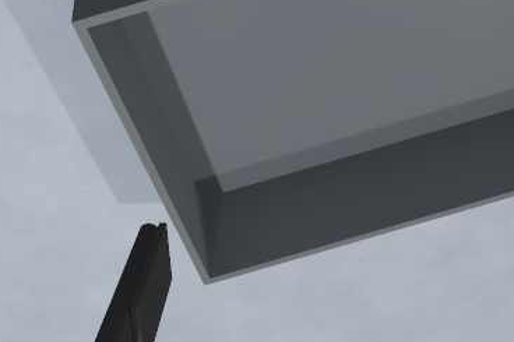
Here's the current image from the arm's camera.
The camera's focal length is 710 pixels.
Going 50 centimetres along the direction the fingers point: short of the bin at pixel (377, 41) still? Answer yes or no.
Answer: No.
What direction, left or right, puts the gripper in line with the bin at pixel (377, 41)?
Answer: right
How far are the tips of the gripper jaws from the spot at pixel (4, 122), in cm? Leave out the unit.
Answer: 27.0
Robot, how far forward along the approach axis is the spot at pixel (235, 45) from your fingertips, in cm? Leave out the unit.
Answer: 21.8
